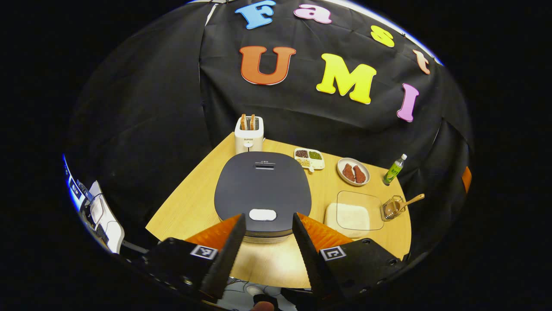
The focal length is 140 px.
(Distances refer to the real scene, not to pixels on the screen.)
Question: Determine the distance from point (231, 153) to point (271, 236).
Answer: ~0.494 m

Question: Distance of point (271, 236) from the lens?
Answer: ~0.228 m

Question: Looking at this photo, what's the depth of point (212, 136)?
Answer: ~0.920 m

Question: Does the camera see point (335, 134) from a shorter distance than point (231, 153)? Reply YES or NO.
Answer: NO

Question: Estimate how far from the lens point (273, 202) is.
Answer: ~0.246 m

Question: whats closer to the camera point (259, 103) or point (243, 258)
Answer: point (243, 258)

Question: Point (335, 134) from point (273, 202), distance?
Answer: ~0.688 m

